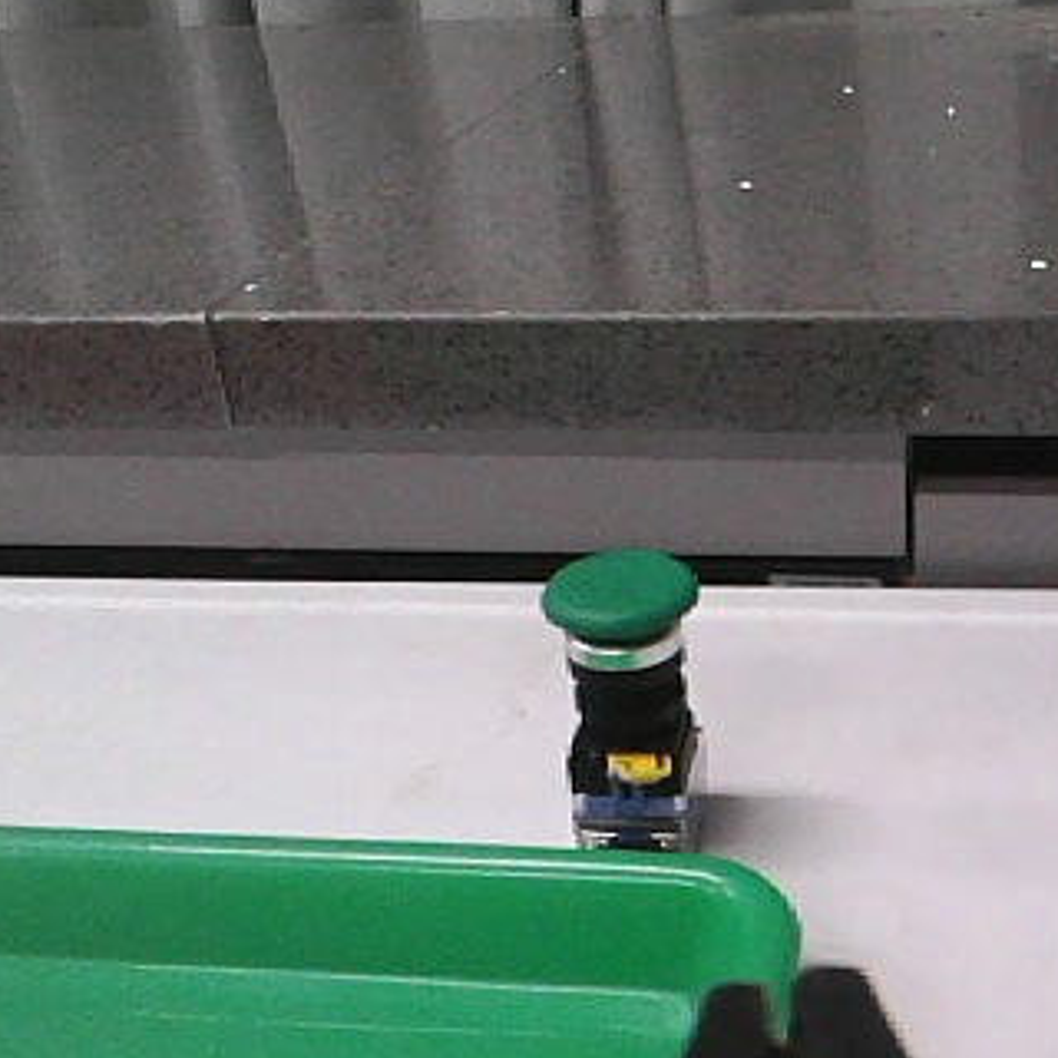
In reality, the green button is 0.04 m wide.
